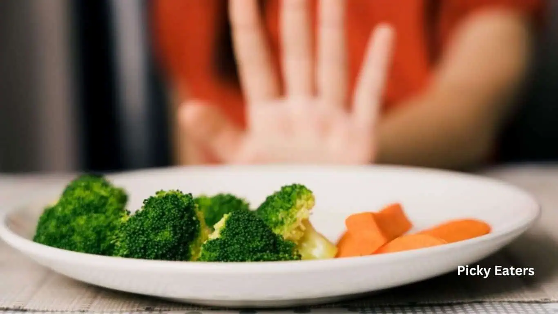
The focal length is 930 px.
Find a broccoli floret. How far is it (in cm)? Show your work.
Location: (246, 241)
Endpoints: (210, 237), (295, 246)
Apparent size = √((295 − 210)² + (246 − 237)²) = 85 px
Actual size ≈ 3.9 cm
Distance from the camera = focal length × actual size / apparent size = 930 × 3.9 / 85 = 42.7 cm
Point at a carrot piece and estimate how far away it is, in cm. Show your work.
Location: (458, 229)
Endpoints: (418, 233), (490, 227)
Apparent size = √((490 − 418)² + (233 − 227)²) = 72 px
Actual size ≈ 3.6 cm
Distance from the camera = focal length × actual size / apparent size = 930 × 3.6 / 72 = 46.5 cm
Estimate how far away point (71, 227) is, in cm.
45.1
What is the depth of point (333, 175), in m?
0.559
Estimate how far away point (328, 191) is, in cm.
54.9
